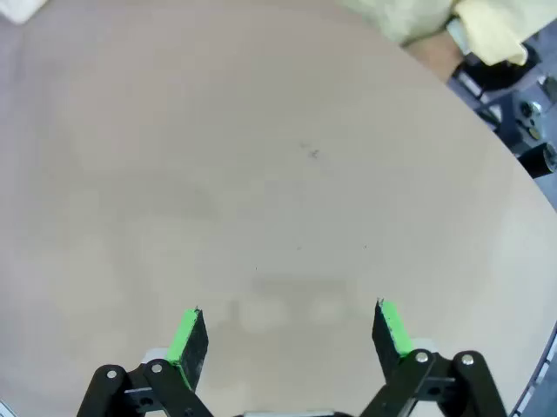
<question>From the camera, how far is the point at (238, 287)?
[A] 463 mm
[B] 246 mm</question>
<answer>B</answer>
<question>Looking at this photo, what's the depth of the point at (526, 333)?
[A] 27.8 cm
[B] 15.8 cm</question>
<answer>A</answer>
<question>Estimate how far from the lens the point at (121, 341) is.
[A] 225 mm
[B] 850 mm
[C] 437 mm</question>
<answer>A</answer>
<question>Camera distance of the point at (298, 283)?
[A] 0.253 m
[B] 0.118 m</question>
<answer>A</answer>
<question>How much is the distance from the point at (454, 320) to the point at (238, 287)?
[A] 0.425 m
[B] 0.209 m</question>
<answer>B</answer>
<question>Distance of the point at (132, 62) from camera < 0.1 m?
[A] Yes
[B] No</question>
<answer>B</answer>
